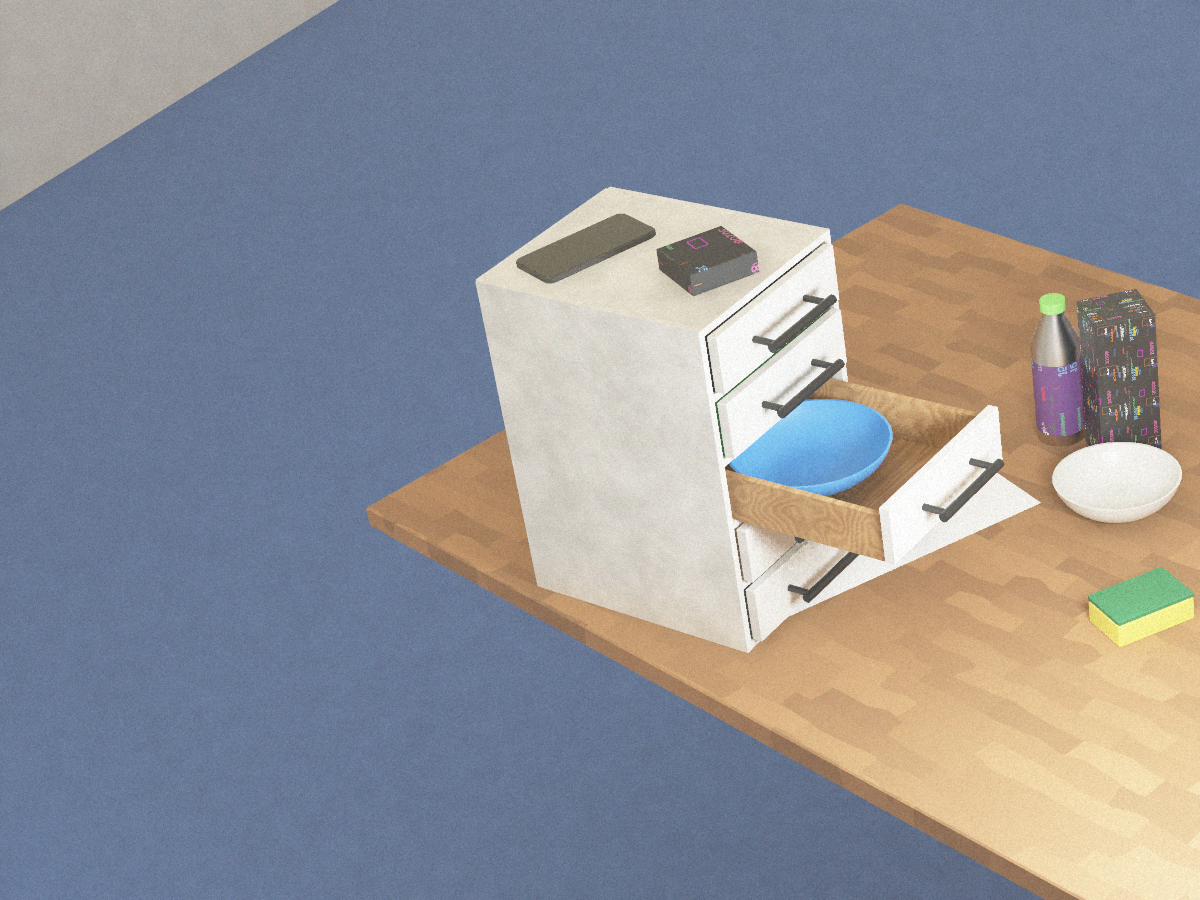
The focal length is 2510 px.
<question>Let me know the depth of the bottle at <1057, 376>.</question>
<answer>Depth: 302 cm.</answer>
<question>What's the straight distance from the surface at <1117, 624> over to the sponge at <1141, 606>?</question>
<answer>Looks like 4 cm.</answer>
<question>Quick one: depth of the surface at <250, 780>?</question>
<answer>Around 417 cm.</answer>
